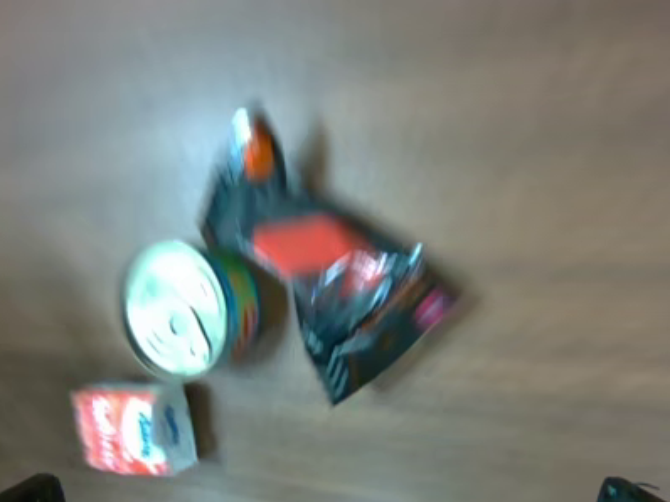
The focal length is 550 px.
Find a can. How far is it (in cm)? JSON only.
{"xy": [191, 302], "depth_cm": 28.4}
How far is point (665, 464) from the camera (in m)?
0.226
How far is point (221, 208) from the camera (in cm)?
27.4
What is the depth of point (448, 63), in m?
0.245
